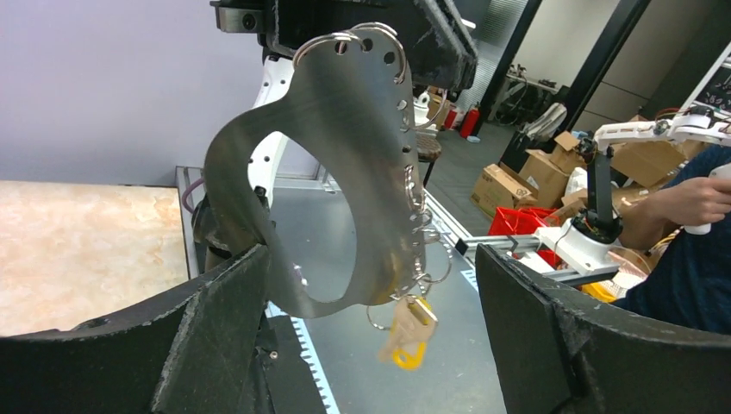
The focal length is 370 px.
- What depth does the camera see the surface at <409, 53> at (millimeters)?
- 129 millimeters
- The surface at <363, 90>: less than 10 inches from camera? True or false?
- true
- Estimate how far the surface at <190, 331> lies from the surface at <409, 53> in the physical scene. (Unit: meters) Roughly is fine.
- 0.11 meters
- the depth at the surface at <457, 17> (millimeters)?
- 128 millimeters
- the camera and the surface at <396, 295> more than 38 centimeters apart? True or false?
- false
